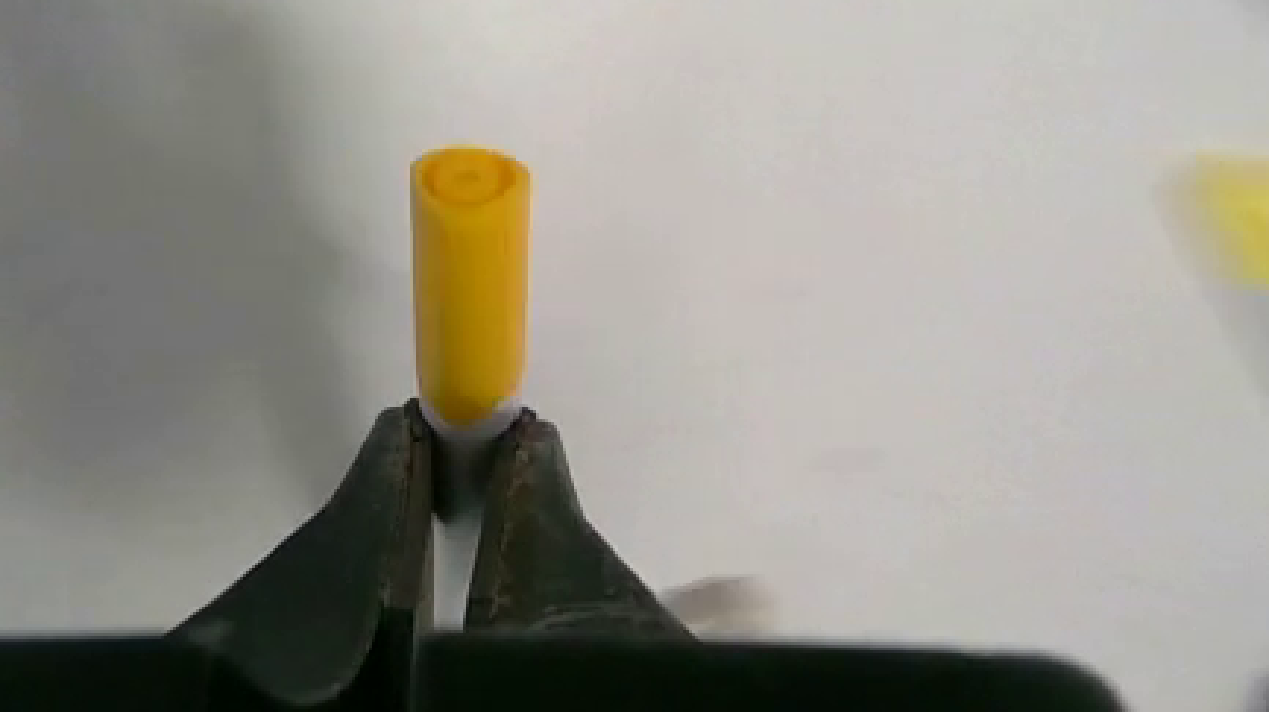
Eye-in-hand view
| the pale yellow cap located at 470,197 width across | 1.2 centimetres. |
